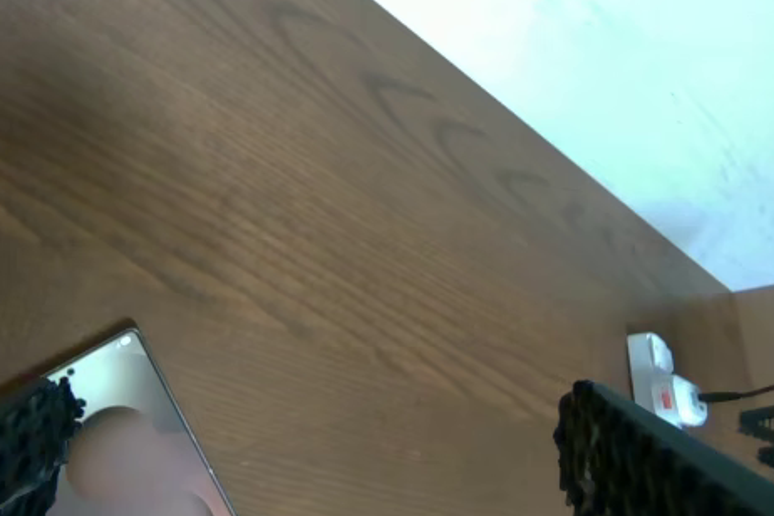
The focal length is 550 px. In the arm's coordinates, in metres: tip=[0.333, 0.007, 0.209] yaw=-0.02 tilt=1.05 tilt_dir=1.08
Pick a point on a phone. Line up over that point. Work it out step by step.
Phone: at (136, 473)
Going straight down, the gripper lands at: (25, 443)
Gap right in the image ~ 0.051 m
Gap up in the image ~ -0.012 m
Image right, in the arm's axes = (cos(yaw), sin(yaw)) = (cos(-0.02), sin(-0.02)) = (1.000, -0.020)
Image up, in the arm's axes = (-sin(yaw), cos(yaw)) = (0.020, 1.000)
Move = gap right * image right + gap up * image up = 0.051 * (1.000, -0.020) + (-0.012) * (0.020, 1.000) = (0.051, -0.013) m
Target = tip + move = (0.333, 0.007) + (0.051, -0.013) = (0.384, -0.006) m
Distance to move = sqrt(0.051**2 + (-0.013)**2) = 0.053 m
Lined up before the move (within 0.02 m)? 0.053 >= 0.02, so no
